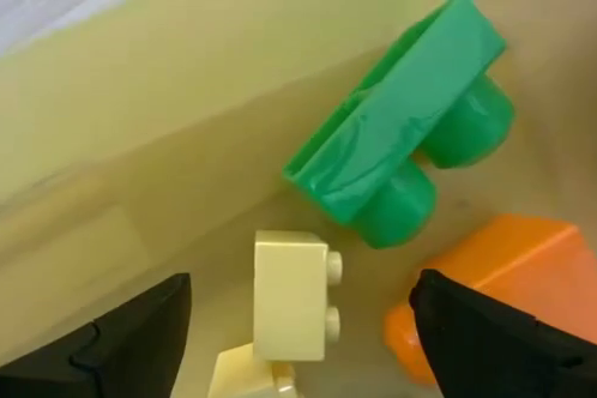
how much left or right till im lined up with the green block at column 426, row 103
My estimate is 3.0 centimetres to the right.
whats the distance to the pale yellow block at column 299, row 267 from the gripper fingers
Something like 1.0 centimetres.
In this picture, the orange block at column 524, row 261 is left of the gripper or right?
Right, I think.
